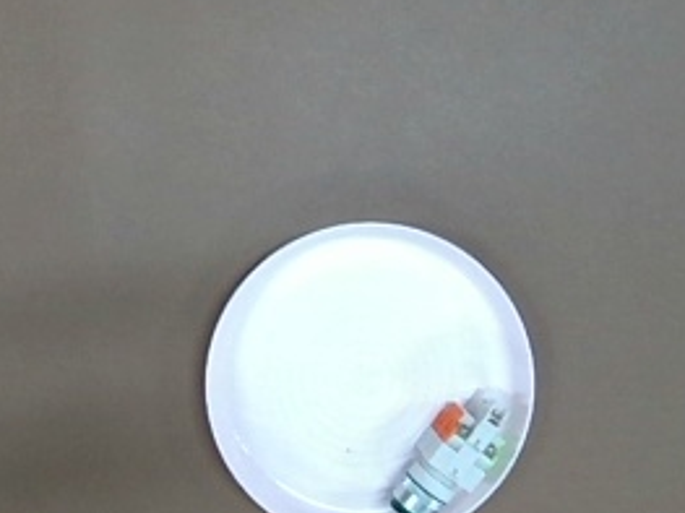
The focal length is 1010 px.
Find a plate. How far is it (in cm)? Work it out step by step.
Location: (368, 324)
Edges: (207, 385), (532, 385)
Apparent size = 532 − 207 = 325 px
Physical size ≈ 18.4 cm
Distance = focal length × physical size ÷ apparent size = 1010 × 18.4 ÷ 325 = 57.2 cm
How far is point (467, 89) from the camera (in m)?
0.58
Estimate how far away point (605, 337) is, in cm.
58.1
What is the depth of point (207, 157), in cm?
58.5
